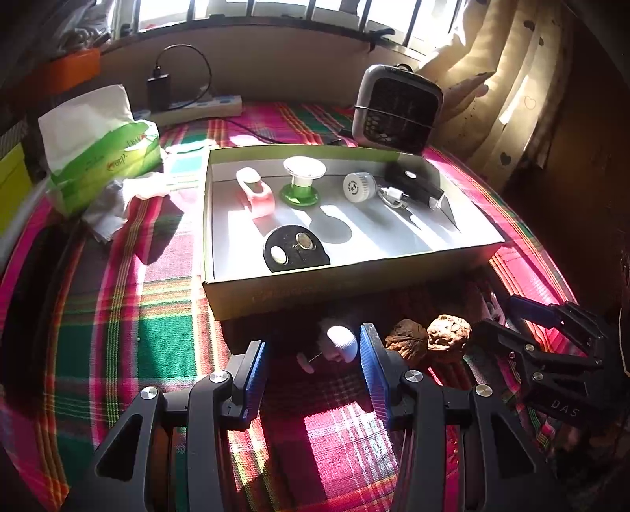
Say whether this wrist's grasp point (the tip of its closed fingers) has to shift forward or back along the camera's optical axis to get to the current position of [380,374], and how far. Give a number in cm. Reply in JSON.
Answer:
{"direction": "back", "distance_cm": 5.1}

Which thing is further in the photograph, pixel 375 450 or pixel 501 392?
pixel 501 392

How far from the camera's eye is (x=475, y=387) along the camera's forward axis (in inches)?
2.52

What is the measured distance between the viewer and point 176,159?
0.23 m

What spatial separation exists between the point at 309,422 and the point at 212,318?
78 mm

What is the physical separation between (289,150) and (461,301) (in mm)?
200

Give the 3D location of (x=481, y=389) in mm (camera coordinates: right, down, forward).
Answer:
(58, 43, 62)

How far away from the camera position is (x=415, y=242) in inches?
7.78

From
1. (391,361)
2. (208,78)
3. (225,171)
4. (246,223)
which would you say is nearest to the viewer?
(391,361)

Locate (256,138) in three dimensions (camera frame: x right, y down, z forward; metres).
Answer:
(-0.077, -0.173, 0.284)

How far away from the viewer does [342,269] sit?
12.0cm

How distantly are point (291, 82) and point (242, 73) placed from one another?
0.395ft

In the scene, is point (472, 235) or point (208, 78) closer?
point (472, 235)

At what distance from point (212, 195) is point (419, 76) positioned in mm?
305

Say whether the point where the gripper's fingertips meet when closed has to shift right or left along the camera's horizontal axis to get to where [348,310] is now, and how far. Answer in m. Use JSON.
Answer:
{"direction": "right", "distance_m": 0.021}

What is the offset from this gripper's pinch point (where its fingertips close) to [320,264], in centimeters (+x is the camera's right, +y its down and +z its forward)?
(0.4, -3.7, 1.5)

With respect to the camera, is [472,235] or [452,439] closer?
[452,439]

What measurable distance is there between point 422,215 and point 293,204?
132 mm

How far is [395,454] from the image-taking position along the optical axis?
0.09 metres

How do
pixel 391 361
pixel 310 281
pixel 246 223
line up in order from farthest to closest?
pixel 246 223 → pixel 310 281 → pixel 391 361

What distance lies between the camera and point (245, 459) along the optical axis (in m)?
0.09

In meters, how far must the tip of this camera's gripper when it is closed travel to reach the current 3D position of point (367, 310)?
0.04

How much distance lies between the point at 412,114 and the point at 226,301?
32.3 cm

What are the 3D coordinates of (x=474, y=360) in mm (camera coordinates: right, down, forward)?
(113, 66, 136)

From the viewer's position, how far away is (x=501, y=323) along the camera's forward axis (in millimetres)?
150

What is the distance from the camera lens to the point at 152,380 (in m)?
0.10

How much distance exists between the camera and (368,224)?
20.1cm
